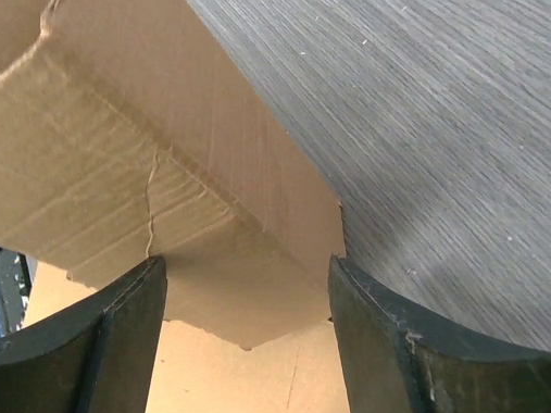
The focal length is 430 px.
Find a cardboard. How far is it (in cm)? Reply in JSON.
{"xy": [123, 145], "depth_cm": 10.6}
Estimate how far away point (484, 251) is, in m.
0.195
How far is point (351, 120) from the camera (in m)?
0.248
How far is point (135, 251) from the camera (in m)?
0.144
